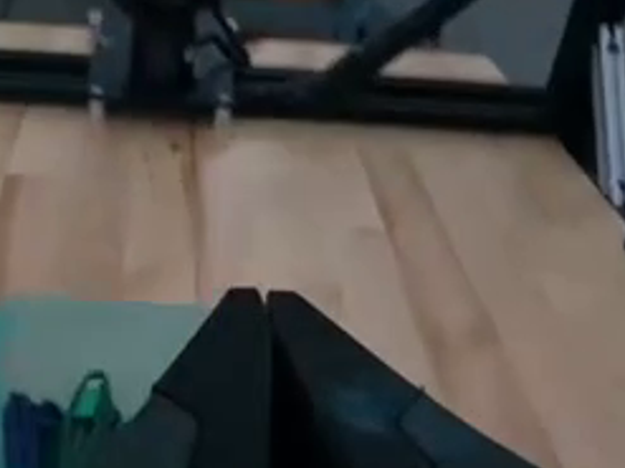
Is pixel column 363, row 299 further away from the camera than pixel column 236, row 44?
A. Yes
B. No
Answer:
B
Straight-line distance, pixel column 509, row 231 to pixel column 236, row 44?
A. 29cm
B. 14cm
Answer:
A
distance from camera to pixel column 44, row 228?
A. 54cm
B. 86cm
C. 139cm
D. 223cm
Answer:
A
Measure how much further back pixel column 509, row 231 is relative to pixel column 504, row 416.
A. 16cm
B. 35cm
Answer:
A
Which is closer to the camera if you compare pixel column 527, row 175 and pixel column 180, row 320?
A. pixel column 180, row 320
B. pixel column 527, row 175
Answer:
A
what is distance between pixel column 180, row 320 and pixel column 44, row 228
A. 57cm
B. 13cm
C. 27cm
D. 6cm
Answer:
B
